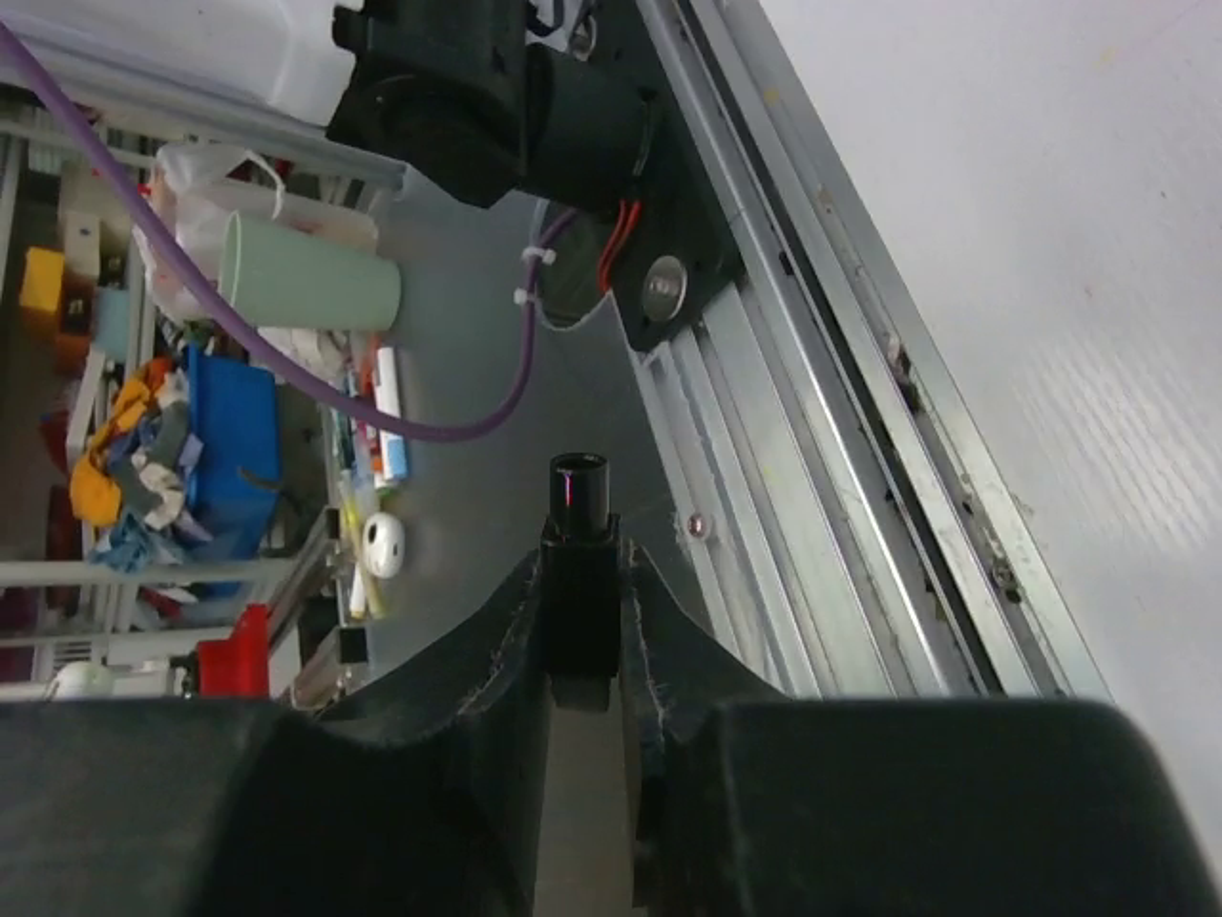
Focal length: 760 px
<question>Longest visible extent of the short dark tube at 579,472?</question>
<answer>1.5 centimetres</answer>
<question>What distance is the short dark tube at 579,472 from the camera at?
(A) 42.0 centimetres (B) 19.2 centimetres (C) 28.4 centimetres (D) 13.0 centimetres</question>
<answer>(D)</answer>
